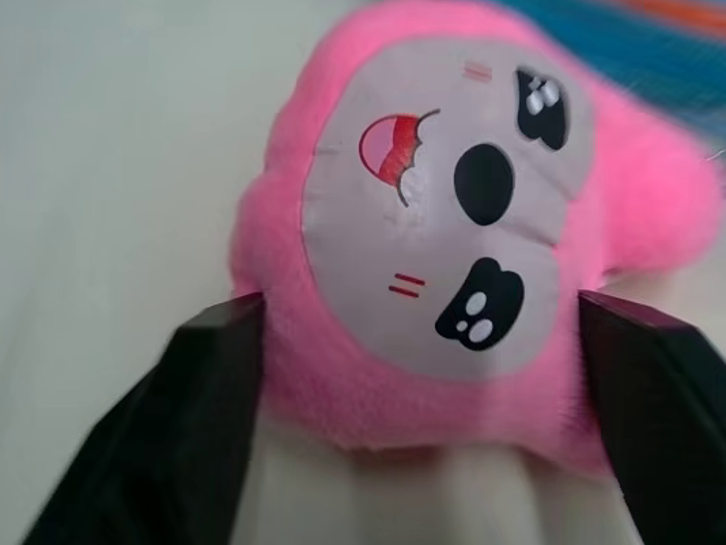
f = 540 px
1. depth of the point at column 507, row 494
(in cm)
About 10.5 cm from the camera.
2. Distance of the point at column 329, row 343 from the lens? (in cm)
Around 8.7 cm.
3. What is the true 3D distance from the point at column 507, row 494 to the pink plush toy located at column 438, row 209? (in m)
Just about 0.059 m.
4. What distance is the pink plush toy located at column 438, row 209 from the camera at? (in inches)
Roughly 3.5 in.
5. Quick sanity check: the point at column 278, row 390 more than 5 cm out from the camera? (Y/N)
Y.
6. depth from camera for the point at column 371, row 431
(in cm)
9.0 cm, roughly.
